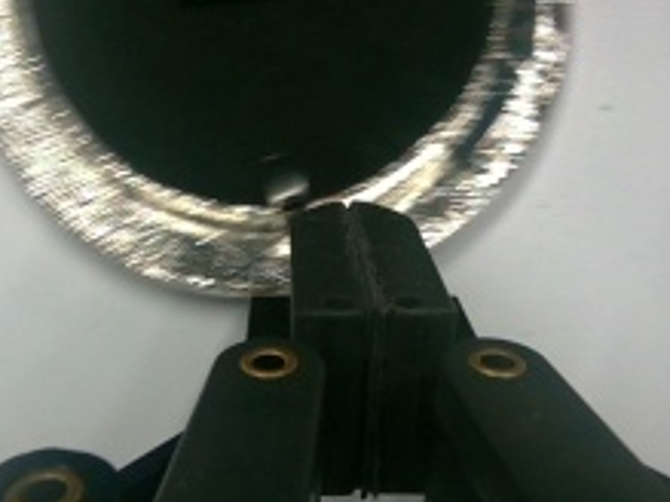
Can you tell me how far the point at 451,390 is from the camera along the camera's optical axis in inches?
2.76

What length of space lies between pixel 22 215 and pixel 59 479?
0.077m

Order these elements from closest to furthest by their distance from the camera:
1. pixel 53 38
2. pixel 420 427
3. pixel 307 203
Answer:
pixel 420 427 < pixel 307 203 < pixel 53 38

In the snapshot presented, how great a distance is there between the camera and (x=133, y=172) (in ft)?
0.363

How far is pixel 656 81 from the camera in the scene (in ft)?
0.438

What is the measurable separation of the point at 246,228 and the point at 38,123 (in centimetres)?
5.0

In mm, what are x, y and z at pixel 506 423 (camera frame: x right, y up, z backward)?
(16, -17, -64)

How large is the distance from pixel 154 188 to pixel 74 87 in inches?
1.21

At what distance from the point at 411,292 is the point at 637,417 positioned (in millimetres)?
49

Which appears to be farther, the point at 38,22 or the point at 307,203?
the point at 38,22

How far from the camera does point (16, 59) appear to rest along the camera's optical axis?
0.427ft

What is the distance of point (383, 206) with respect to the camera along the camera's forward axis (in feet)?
0.353

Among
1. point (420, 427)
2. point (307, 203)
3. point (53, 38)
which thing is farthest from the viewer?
point (53, 38)

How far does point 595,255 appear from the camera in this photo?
0.116 m

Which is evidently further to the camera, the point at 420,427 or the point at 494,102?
the point at 494,102

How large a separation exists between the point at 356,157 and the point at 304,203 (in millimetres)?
12

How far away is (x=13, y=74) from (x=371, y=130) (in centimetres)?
7.2

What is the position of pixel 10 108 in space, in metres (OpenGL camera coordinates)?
(-0.063, 0.027, -0.126)

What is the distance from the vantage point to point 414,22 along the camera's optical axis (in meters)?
0.128

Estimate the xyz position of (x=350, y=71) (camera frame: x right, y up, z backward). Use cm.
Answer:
(0.2, 3.1, -11.8)

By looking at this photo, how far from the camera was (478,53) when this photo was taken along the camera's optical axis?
129 millimetres

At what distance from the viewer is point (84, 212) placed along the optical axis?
0.117 metres

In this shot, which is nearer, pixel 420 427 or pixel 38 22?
pixel 420 427
